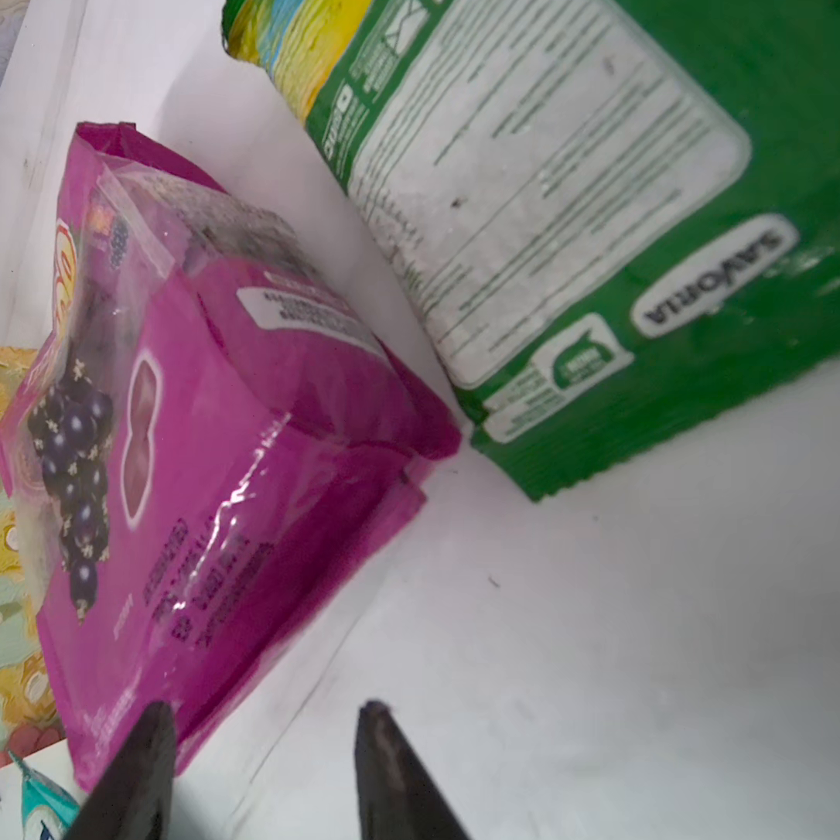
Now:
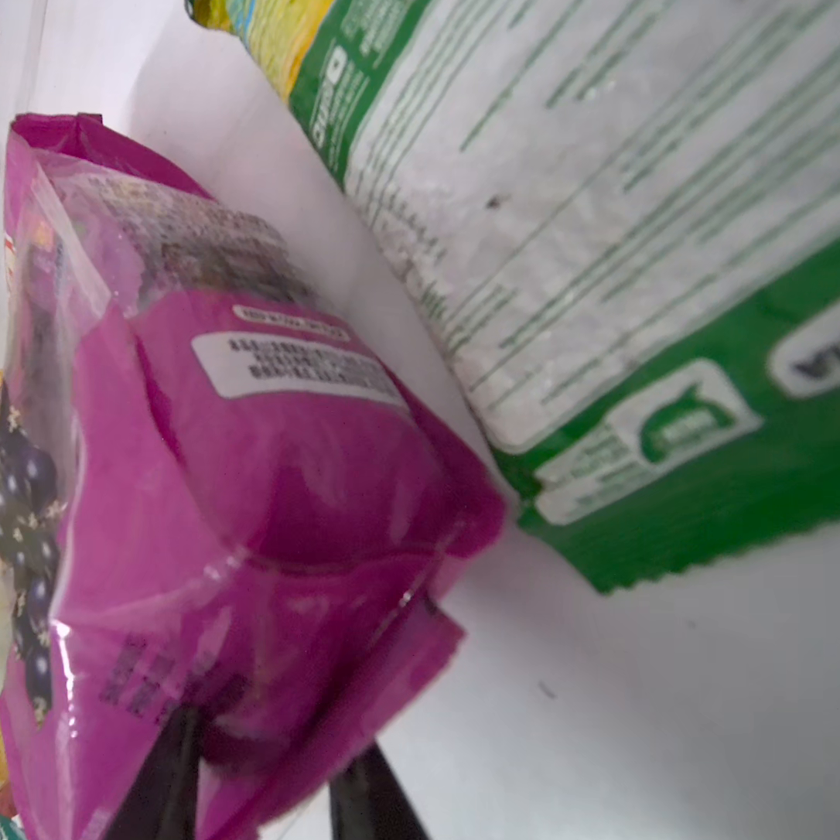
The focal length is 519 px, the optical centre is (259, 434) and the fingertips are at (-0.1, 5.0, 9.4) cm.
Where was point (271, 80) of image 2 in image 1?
[290, 105]
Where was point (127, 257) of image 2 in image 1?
[182, 234]
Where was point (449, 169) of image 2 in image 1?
[425, 179]
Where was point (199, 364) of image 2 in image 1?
[243, 307]
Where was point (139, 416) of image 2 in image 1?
[201, 343]
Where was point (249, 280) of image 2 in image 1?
[273, 257]
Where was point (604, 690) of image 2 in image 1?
[535, 576]
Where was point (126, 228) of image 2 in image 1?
[178, 213]
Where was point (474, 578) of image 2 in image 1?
[441, 501]
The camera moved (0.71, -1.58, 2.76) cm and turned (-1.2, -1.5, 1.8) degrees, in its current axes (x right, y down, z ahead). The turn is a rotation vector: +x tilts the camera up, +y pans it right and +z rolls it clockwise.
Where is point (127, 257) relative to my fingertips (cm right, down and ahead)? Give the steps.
Match in image 1: (182, 234)
Lens distortion: small
With the camera's turn undone = (182, 234) rotated by (1.2, 1.5, -1.8) degrees = (189, 225)
Disparity in x = 189 - 127 = 62 px
Pixels from centre = 189 - 259 = -70 px
Depth = (focal length · move right - pixels from centre · move ahead) / disparity = (519 · 0.71 - (-70) · 2.76) / 62 = (368.49 - (-193.2)) / 62 = 561.69 / 62 = 9.1 cm
Right of the camera ≈ -2.3 cm
Down from the camera ≈ -2.9 cm
From the fingertips = (right, down, depth) - fingertips = (-2.3, -2.9, 9.1) - (-0.1, 5.0, 9.4) = (-2.2, -7.9, -0.3) cm
Between the fingers? no
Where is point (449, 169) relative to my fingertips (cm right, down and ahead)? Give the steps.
Match in image 1: (425, 179)
Lens distortion: small
With the camera's turn undone = (425, 179) rotated by (1.2, 1.5, -1.8) degrees = (434, 158)
Disparity in x = 434 - 449 = -15 px
Pixels from centre = 434 - 259 = 175 px
Depth = (focal length · move right - pixels from centre · move ahead) / disparity = (519 · 0.71 - 175 · 2.76) / (-15) = (368.49 - 483) / (-15) = -114.51 / (-15) = 7.6 cm
Right of the camera ≈ 2.8 cm
Down from the camera ≈ -3.7 cm
From the fingertips = (right, down, depth) - fingertips = (2.8, -3.7, 7.6) - (-0.1, 5.0, 9.4) = (2.9, -8.7, -1.8) cm
Between the fingers? no
